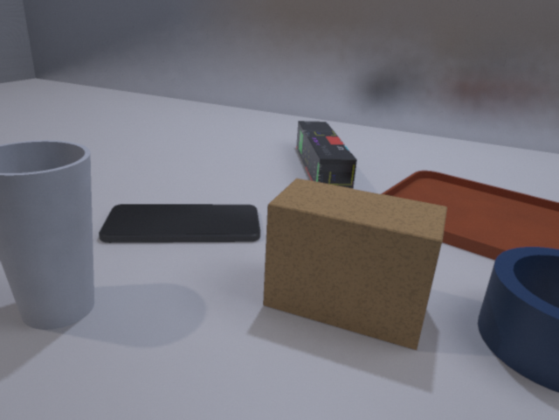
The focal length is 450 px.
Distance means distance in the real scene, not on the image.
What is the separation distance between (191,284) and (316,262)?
10.9cm

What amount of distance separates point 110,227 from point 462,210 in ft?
1.22

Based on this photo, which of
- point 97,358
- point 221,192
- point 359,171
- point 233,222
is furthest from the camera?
point 359,171

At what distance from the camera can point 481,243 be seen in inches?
16.19

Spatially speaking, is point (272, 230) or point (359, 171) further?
point (359, 171)

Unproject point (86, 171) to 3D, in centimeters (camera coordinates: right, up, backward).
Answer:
(-11.7, 2.3, -27.2)

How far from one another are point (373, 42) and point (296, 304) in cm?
61.4

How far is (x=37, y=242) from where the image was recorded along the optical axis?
0.858ft

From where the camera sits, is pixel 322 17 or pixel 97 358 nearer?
pixel 97 358

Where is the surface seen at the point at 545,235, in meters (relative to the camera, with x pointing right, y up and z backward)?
(0.270, -0.026, -0.454)

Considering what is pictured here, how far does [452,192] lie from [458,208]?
0.170 ft

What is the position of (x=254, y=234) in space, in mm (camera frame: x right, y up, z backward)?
(-23, -22, -413)

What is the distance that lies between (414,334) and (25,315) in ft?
0.83

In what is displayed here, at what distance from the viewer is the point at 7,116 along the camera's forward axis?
0.77m

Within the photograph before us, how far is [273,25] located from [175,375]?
733 mm

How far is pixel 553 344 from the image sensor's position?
0.26 meters

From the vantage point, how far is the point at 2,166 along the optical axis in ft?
0.93

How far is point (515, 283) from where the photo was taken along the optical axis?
0.29m

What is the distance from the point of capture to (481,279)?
14.88 inches

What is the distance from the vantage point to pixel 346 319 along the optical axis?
305 mm

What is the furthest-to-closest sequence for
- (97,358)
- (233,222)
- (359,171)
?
1. (359,171)
2. (233,222)
3. (97,358)

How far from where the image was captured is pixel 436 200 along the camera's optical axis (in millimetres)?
523

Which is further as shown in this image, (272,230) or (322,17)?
(322,17)
